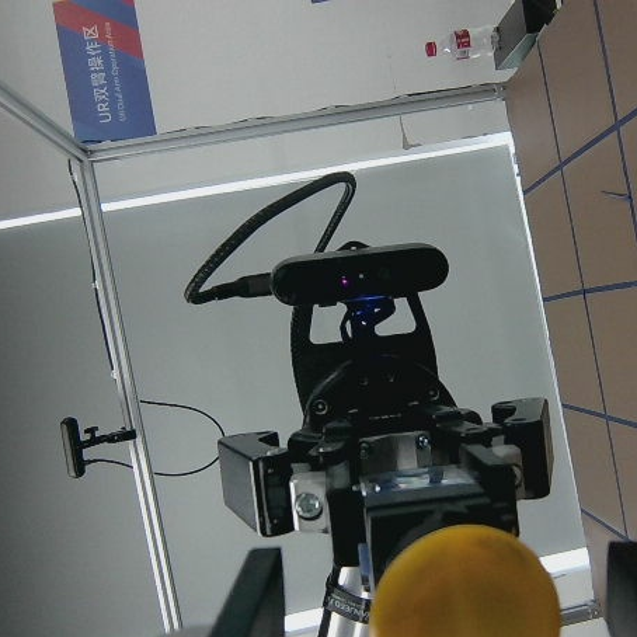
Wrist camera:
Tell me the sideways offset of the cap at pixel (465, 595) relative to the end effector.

From here, 0.4 cm right.

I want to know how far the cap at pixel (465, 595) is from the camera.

14.2 cm.

